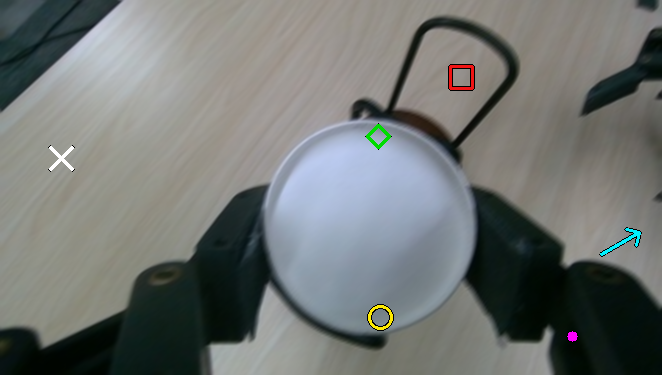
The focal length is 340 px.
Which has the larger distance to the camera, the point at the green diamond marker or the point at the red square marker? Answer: the point at the red square marker
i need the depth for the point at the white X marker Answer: roughly 30.4cm
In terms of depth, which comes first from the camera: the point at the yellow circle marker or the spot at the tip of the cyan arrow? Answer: the point at the yellow circle marker
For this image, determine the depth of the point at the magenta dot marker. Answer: roughly 6.5cm
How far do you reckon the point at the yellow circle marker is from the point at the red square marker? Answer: roughly 32.3cm
